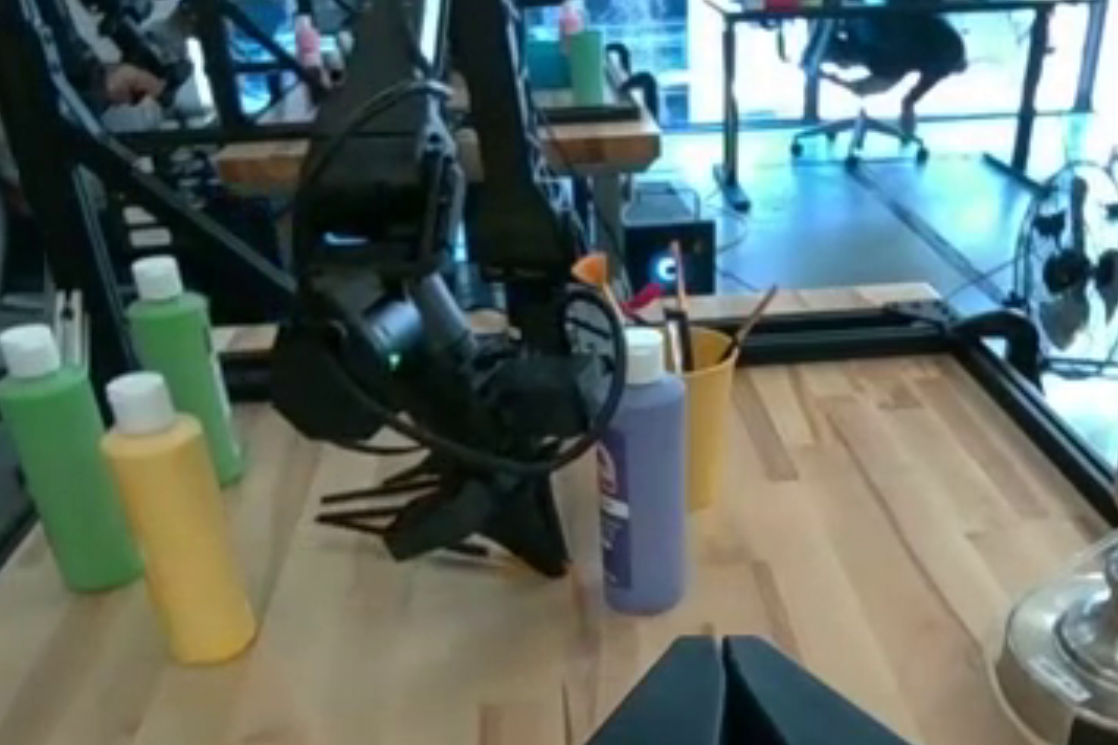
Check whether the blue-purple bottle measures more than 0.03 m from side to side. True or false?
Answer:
True
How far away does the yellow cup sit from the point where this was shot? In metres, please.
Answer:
0.664
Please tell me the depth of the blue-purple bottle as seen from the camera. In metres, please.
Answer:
0.542
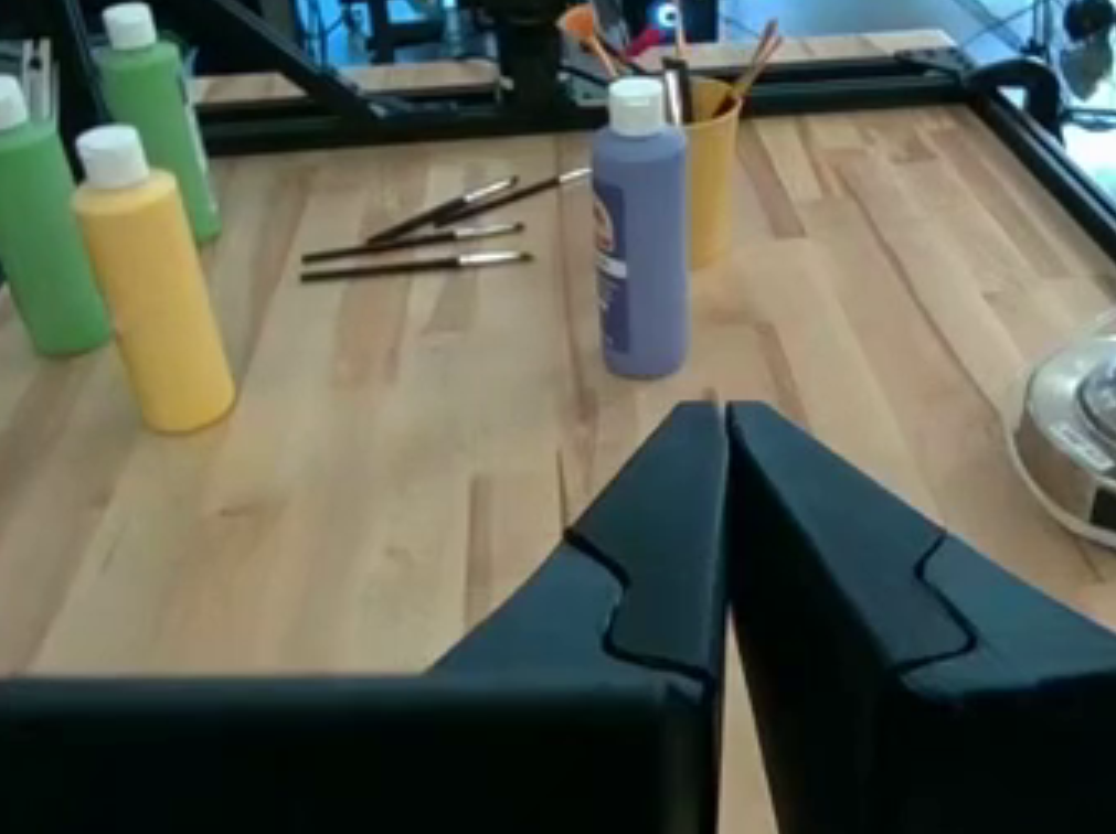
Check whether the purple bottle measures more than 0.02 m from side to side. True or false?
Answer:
True
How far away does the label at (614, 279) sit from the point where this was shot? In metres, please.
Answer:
0.570
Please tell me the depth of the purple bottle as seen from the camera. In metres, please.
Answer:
0.526
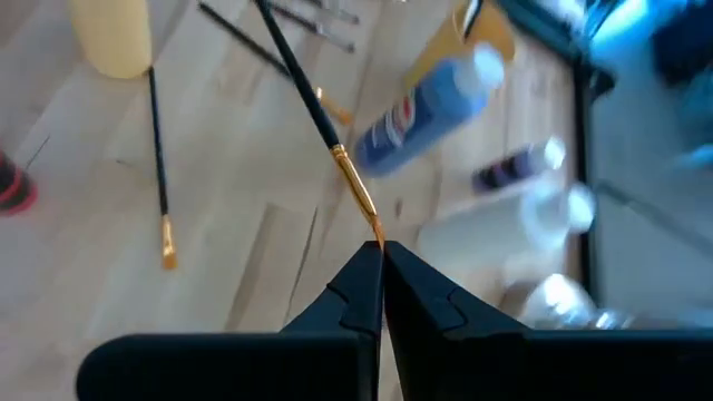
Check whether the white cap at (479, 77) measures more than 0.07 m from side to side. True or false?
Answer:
False
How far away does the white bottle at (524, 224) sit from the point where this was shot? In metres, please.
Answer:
0.258
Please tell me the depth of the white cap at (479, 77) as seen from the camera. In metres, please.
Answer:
0.243
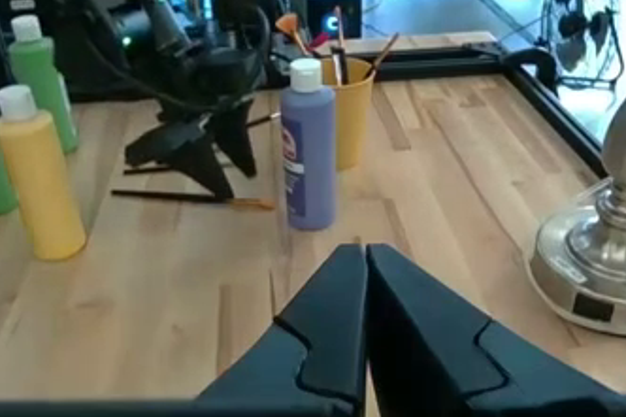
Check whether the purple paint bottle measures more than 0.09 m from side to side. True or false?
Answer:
False
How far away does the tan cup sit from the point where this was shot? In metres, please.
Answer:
0.638
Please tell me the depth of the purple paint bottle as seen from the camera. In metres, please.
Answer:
0.531
